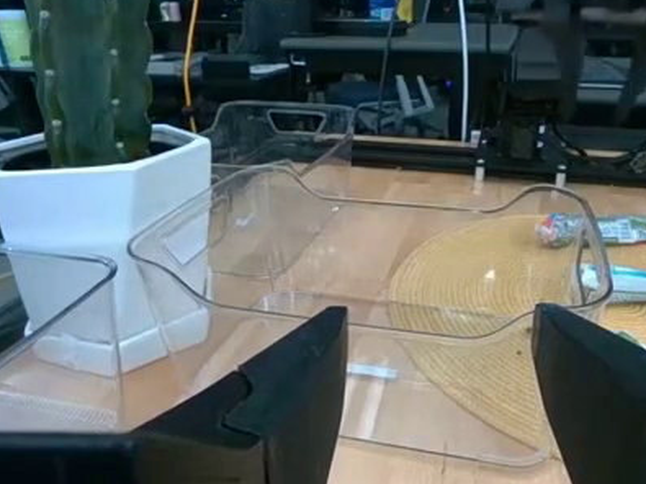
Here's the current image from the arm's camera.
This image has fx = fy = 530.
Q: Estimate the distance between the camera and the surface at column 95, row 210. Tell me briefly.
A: Roughly 328 millimeters from the viewpoint.
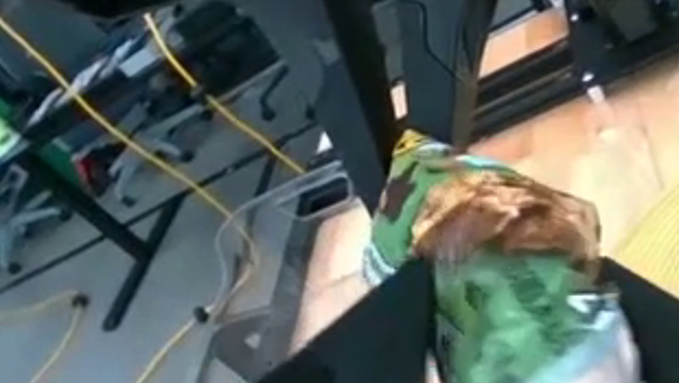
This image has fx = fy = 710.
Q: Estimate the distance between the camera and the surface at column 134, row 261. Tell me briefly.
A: Roughly 3468 millimeters from the viewpoint.
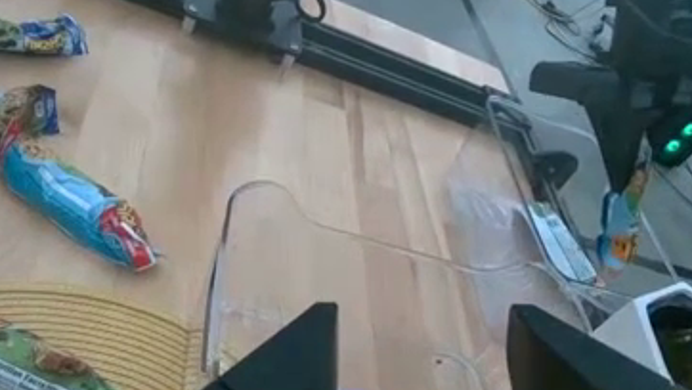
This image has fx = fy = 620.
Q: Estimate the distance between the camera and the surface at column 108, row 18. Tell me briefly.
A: Roughly 591 millimeters from the viewpoint.
